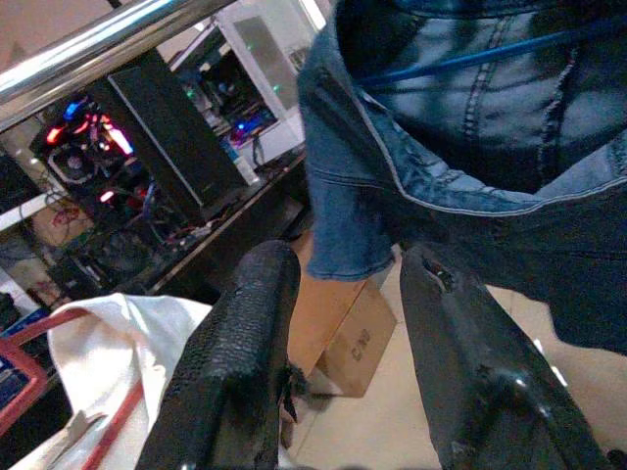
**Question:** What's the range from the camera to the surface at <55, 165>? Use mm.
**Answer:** Approx. 1036 mm.

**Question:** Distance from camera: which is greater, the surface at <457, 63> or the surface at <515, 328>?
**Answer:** The surface at <457, 63>.

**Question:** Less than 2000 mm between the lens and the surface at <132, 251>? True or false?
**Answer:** True.

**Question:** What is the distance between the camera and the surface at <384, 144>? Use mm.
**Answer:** Approx. 258 mm.

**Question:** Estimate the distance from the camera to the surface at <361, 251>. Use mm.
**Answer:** Approx. 414 mm.

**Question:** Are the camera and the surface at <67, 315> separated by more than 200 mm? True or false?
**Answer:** True.

